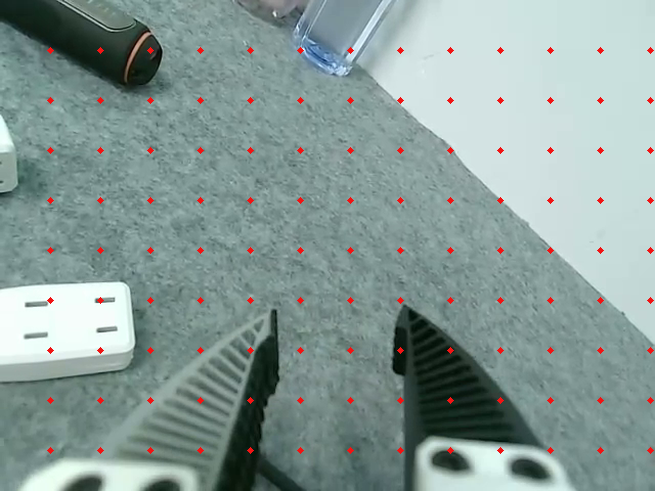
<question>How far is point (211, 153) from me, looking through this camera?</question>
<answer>11.1 inches</answer>
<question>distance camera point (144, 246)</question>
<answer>8.7 inches</answer>
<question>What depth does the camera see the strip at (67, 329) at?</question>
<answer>6.4 inches</answer>
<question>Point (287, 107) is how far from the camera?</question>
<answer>13.9 inches</answer>
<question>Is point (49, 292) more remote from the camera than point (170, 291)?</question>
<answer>No</answer>
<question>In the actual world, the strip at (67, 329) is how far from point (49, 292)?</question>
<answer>0.6 inches</answer>
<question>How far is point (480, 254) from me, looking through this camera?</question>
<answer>14.8 inches</answer>
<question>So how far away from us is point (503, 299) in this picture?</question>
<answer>13.9 inches</answer>
